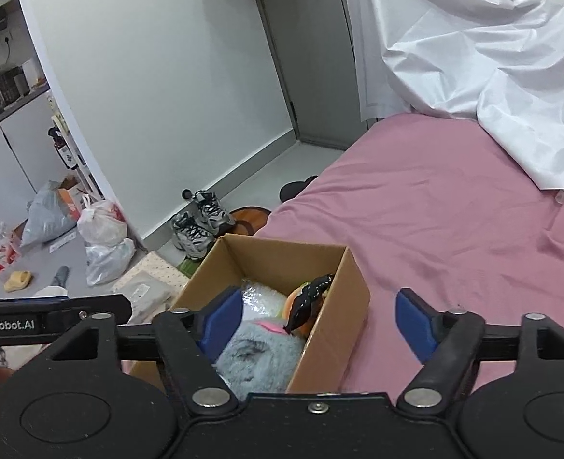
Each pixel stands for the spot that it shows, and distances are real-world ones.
| Distance (the point at (x=381, y=203), the point at (x=98, y=41)) | 1.142 m. |
| the point at (x=173, y=12) camera range | 1.172 m. |
| distance from camera to the point at (x=381, y=203) | 0.497 m. |
| estimated depth of the point at (x=331, y=325) | 0.287 m. |
| which farther the point at (x=561, y=270) vs the point at (x=142, y=266) | The point at (x=142, y=266). |
| the point at (x=221, y=213) distance to camera | 1.351 m. |
| viewer distance to the point at (x=98, y=41) | 1.030 m. |
